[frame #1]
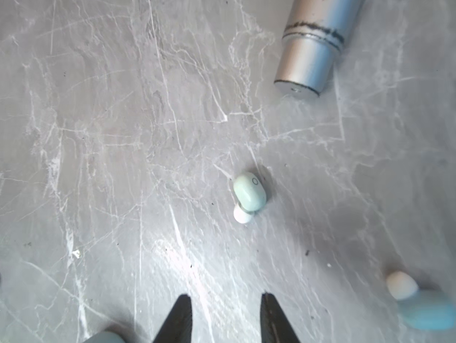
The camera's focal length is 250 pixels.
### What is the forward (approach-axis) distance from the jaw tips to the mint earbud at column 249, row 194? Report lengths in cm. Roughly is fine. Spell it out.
Six centimetres

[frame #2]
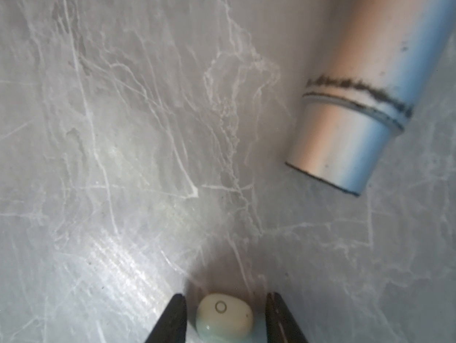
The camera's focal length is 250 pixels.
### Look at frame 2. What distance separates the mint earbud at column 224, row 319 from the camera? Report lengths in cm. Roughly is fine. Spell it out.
Nine centimetres

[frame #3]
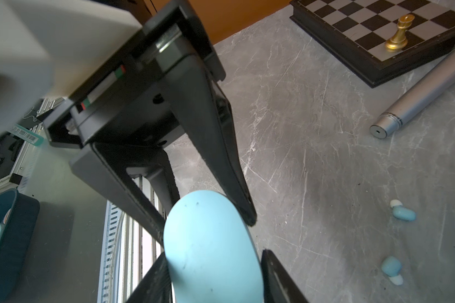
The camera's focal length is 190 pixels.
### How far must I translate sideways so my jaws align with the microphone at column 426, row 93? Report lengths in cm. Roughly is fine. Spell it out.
Thirty-two centimetres right

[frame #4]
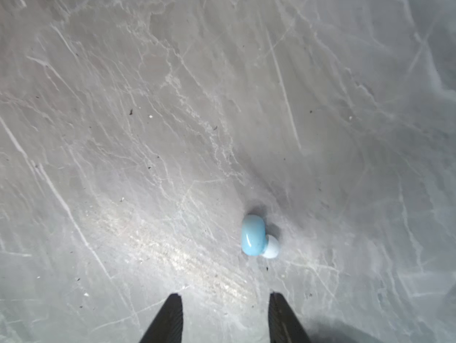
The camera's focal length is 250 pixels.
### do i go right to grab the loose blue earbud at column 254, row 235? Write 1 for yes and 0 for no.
1

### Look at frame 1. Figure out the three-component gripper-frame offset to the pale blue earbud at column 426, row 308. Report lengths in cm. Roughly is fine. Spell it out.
Nine centimetres right, two centimetres down, one centimetre forward

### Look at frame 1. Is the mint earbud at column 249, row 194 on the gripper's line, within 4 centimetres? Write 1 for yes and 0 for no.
1

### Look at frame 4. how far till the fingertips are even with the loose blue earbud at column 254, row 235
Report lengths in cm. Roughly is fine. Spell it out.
Four centimetres

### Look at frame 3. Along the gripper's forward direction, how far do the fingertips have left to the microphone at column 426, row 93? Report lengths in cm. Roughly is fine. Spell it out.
Twenty-two centimetres

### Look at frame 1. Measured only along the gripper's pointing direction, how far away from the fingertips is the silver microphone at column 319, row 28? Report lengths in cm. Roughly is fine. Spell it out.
Seven centimetres

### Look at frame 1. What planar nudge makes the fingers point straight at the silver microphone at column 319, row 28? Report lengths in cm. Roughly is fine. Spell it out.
Five centimetres right, nine centimetres up

